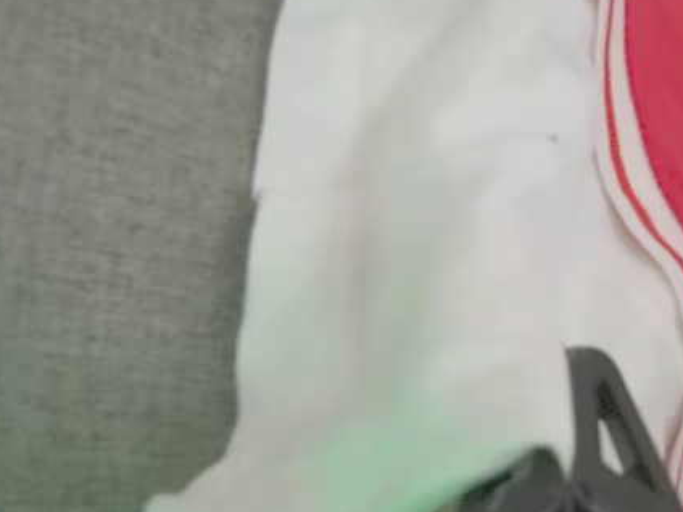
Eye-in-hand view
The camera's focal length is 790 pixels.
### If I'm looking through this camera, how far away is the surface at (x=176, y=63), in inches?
5.3

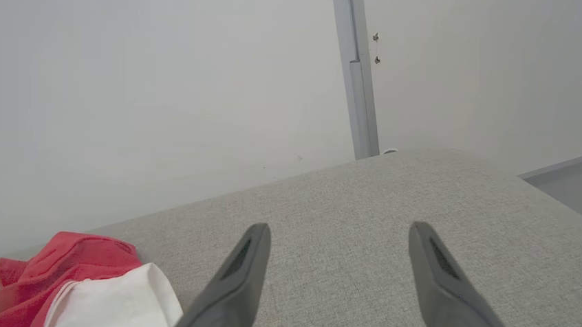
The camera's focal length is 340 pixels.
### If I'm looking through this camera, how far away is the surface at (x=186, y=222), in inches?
15.1

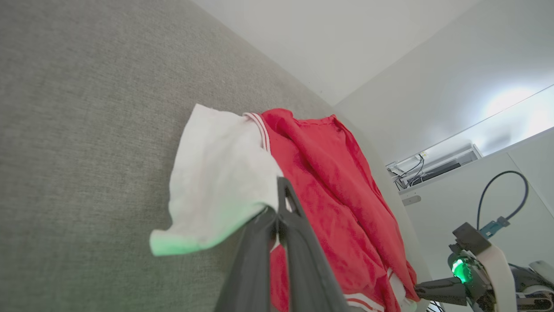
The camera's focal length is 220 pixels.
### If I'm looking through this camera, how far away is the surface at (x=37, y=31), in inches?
5.1

